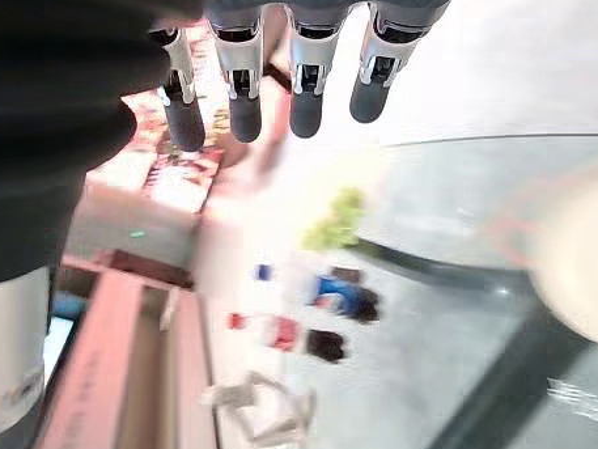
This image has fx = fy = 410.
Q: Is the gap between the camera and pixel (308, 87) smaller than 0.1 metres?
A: no
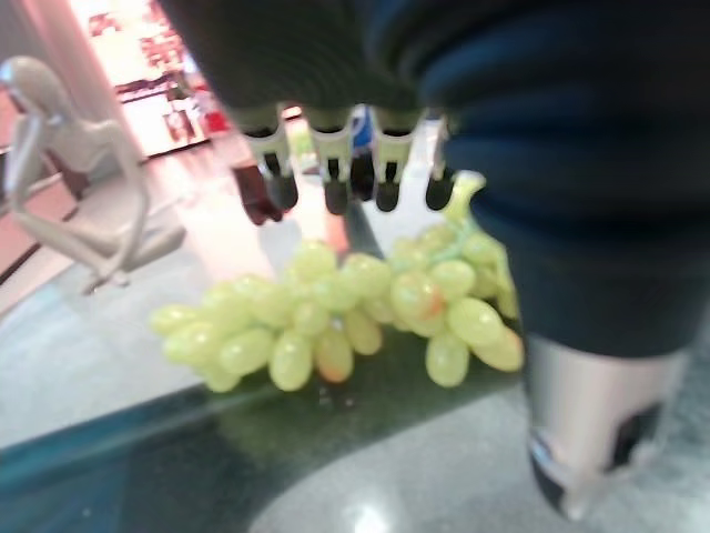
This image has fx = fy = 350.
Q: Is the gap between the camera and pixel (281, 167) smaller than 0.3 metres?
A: yes
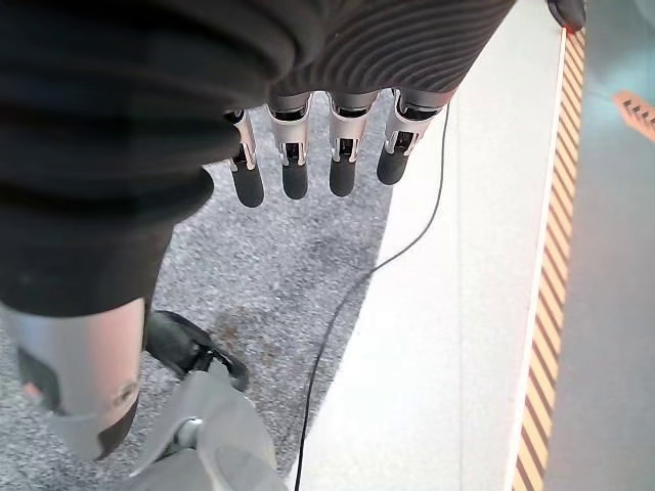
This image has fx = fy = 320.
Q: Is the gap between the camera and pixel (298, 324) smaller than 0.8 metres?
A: yes
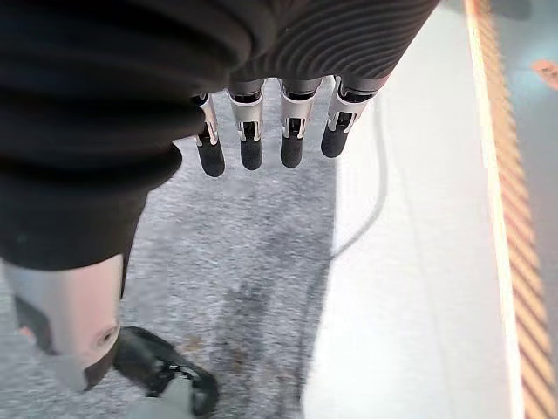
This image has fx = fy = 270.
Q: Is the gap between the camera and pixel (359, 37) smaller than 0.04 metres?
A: no
